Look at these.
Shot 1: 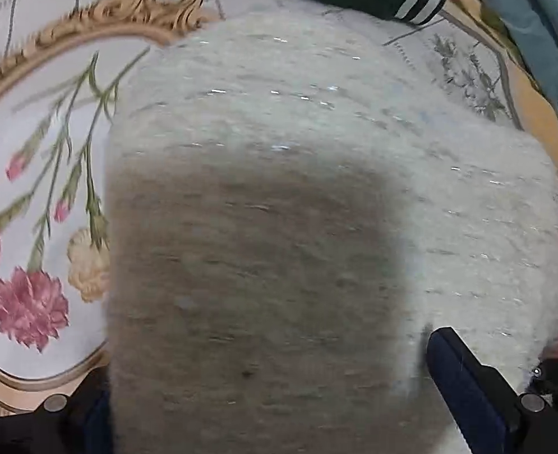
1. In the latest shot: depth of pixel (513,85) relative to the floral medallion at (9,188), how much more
roughly 239 millimetres
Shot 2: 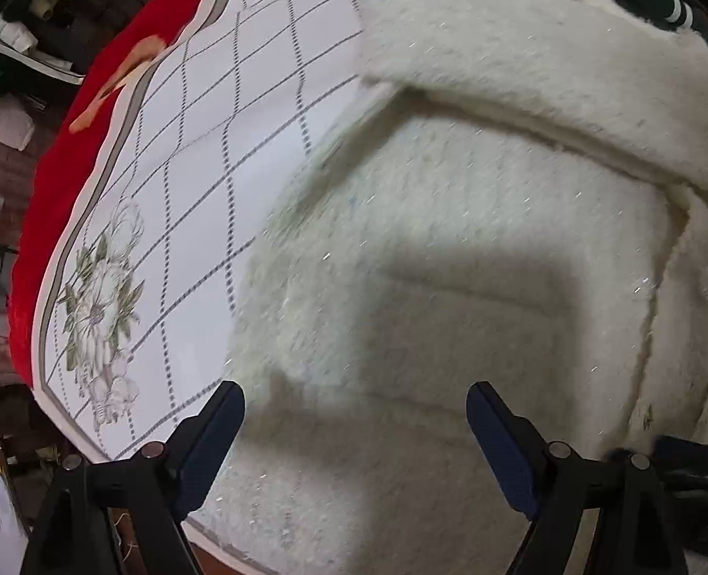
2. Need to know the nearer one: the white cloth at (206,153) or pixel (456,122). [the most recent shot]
pixel (456,122)
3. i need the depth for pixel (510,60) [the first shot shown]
roughly 407 millimetres
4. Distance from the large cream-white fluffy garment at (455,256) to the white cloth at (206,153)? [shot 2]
roughly 170 millimetres
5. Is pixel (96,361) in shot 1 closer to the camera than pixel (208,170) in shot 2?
yes
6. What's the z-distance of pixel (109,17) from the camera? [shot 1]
roughly 187 millimetres
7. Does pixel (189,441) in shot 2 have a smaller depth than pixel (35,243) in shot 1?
yes
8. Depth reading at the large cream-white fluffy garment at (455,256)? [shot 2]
roughly 137 millimetres
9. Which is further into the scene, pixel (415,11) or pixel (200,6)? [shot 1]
pixel (415,11)
